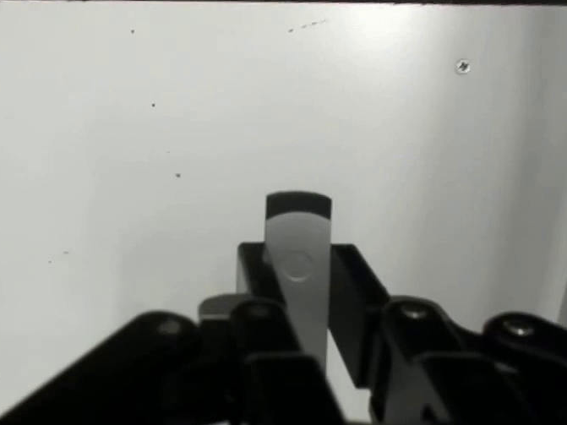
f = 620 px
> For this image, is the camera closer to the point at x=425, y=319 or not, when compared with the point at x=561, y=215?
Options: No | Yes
Yes
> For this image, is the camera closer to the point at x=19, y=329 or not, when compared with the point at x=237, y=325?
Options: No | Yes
No
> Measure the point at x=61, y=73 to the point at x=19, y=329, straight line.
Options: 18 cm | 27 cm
18 cm
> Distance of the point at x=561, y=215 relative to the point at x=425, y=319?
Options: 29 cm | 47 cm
29 cm
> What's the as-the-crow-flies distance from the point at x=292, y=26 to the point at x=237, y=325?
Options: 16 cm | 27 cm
27 cm
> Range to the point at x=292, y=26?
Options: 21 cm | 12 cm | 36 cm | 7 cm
36 cm
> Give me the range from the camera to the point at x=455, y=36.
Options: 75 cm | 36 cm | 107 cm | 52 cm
36 cm
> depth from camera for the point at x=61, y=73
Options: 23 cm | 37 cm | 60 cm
37 cm
